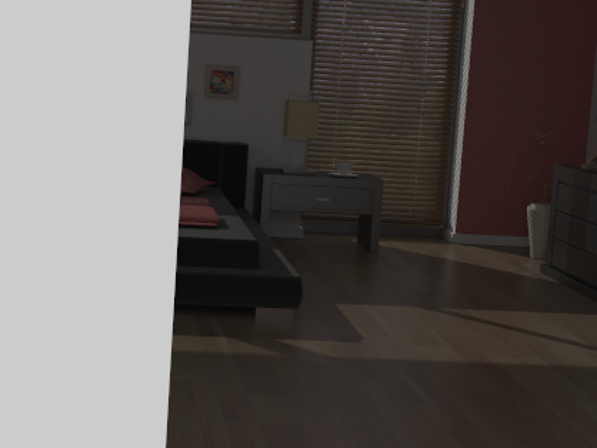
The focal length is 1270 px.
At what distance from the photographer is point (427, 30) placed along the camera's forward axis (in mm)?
8054

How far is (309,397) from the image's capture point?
4.14 meters

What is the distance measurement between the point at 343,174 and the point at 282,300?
224 cm

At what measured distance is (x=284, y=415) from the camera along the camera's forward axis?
12.8 ft

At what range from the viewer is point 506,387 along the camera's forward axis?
446 centimetres

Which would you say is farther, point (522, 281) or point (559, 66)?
point (559, 66)

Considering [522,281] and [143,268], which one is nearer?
[143,268]

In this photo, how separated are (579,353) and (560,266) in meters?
1.78

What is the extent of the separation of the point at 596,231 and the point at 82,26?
537cm

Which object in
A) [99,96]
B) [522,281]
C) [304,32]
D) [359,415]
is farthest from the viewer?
[304,32]

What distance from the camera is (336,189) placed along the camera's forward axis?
24.0ft

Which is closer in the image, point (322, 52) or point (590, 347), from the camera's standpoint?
point (590, 347)

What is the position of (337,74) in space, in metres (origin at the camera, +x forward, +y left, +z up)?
(7.93, -0.24, 0.93)

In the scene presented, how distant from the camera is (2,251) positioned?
1291 millimetres

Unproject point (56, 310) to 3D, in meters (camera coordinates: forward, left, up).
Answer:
(1.31, 0.25, -0.09)

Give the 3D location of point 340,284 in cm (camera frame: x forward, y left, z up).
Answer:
(626, -21, -30)

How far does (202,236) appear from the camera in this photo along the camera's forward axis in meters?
5.42

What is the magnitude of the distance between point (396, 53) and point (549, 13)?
967 millimetres

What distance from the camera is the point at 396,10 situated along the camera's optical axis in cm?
793

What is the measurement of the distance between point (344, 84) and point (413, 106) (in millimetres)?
459

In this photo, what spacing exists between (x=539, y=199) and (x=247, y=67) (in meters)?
1.90

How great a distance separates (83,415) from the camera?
1.33m

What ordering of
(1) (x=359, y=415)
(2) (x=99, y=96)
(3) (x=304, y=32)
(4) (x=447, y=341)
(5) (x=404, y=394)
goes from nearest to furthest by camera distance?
(2) (x=99, y=96)
(1) (x=359, y=415)
(5) (x=404, y=394)
(4) (x=447, y=341)
(3) (x=304, y=32)
